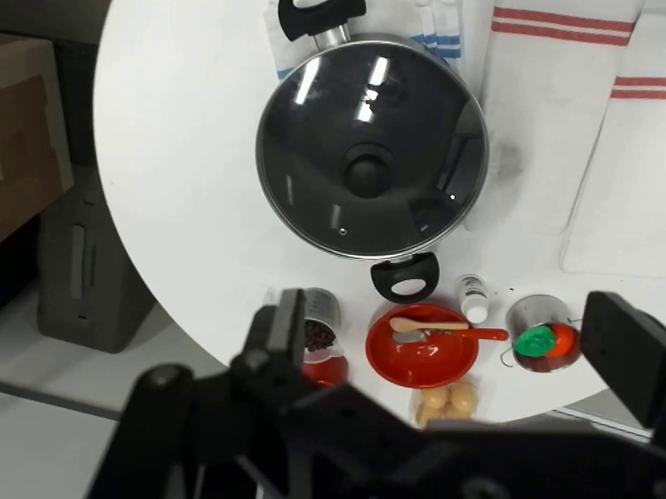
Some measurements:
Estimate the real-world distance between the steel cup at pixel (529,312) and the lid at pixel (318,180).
~15.1 inches
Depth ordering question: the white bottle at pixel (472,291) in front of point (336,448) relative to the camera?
no
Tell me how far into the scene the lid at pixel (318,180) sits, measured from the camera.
~22.0 inches
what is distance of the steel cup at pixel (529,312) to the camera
~28.7 inches
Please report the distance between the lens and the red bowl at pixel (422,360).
~31.5 inches
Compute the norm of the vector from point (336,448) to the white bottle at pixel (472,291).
~25.8 inches
